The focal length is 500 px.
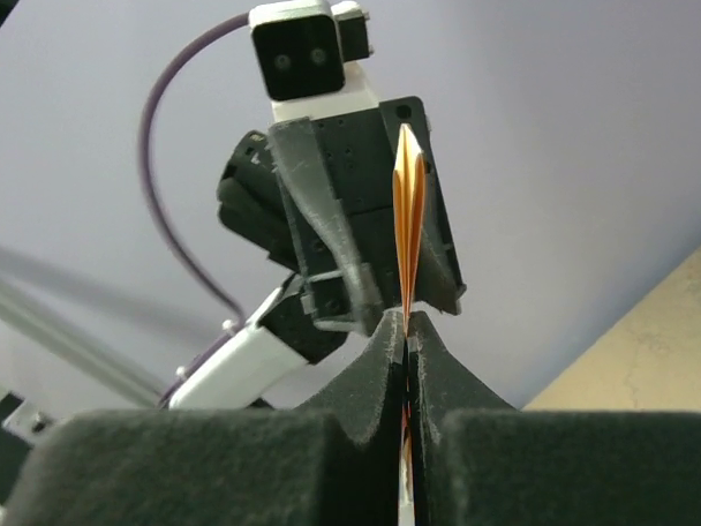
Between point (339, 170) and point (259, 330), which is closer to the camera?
point (339, 170)

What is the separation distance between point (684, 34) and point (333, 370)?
0.729 meters

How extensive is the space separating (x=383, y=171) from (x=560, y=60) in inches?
21.53

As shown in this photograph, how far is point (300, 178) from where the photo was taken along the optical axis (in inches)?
9.25

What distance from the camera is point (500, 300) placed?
2.583 ft

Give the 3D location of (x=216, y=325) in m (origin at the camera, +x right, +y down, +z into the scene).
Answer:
(-0.213, 0.101, 0.835)

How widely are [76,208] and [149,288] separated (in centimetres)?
15.4

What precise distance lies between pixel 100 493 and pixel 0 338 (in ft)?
3.910

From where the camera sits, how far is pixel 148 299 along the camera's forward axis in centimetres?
82.7

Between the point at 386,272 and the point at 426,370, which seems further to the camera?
the point at 386,272

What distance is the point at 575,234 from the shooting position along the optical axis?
0.743 metres

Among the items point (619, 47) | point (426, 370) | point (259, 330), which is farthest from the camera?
point (619, 47)

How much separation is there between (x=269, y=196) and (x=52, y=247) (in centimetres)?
61.7

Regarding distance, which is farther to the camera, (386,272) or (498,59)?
(498,59)

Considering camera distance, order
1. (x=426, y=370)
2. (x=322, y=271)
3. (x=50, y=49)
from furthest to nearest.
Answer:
1. (x=50, y=49)
2. (x=322, y=271)
3. (x=426, y=370)

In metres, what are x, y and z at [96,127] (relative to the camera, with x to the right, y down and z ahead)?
(-0.350, -0.188, 0.741)

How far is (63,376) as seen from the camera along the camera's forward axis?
3.304 feet

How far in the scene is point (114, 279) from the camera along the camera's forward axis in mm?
819

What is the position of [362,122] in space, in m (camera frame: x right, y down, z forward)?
(0.007, -0.071, 0.254)

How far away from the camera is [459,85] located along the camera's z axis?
2.249 feet

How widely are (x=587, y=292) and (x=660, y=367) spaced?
18.5cm

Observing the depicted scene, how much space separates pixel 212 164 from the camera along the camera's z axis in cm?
74.5

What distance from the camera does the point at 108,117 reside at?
2.411ft
